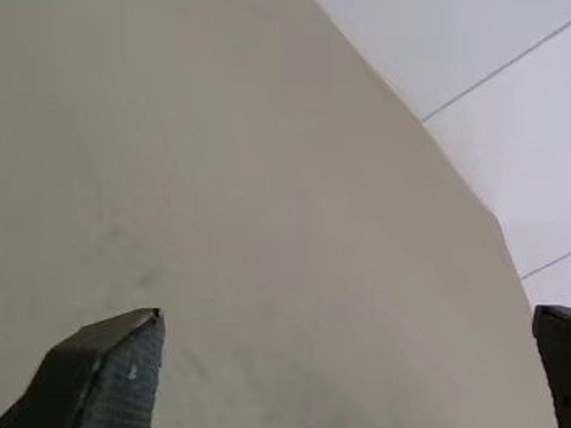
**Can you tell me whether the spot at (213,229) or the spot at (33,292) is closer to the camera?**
The spot at (33,292).

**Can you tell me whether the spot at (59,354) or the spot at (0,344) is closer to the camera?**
The spot at (59,354).

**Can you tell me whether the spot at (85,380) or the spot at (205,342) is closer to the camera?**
The spot at (85,380).

